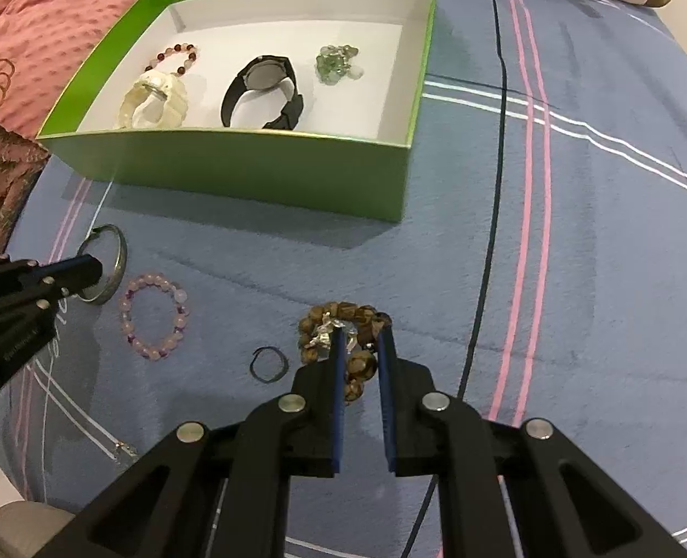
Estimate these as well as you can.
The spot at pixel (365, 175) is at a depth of 14.5 centimetres.
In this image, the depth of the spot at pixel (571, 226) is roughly 17.6 centimetres.
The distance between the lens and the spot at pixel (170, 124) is 21.3 centimetres.
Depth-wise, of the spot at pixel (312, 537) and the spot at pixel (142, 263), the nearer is the spot at pixel (312, 537).
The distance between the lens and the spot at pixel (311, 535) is 15.1 centimetres.
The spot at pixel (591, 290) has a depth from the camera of 16.5 centimetres.
